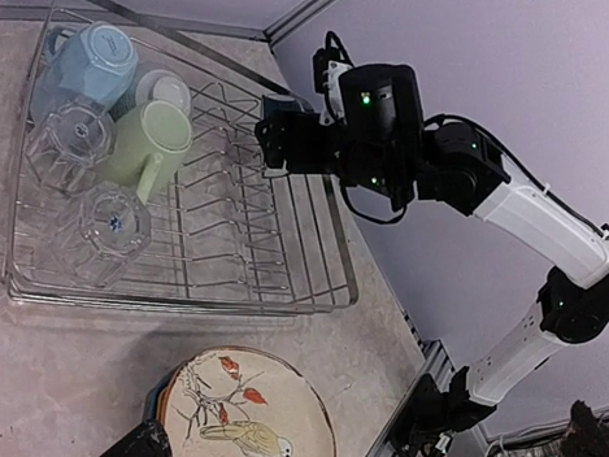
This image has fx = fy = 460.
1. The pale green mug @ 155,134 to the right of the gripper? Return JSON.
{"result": false}
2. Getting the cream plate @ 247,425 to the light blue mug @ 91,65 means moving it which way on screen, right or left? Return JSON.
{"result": "left"}
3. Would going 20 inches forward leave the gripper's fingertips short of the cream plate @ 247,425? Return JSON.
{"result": false}
